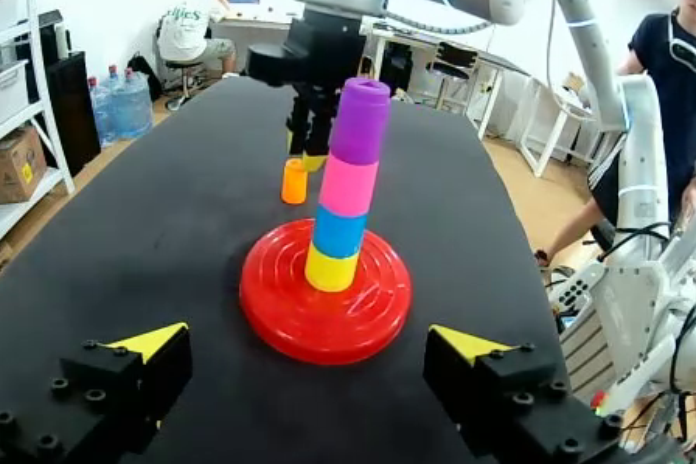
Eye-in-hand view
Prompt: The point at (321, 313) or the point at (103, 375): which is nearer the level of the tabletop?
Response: the point at (321, 313)

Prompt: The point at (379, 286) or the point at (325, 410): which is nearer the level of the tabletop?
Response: the point at (325, 410)

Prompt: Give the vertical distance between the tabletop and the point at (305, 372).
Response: approximately 0.0 cm

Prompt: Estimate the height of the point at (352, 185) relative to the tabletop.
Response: approximately 14.1 cm

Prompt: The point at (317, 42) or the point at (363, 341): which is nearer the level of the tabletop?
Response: the point at (363, 341)

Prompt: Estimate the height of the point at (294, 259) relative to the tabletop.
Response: approximately 2.4 cm

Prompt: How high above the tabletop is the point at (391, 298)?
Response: approximately 2.4 cm

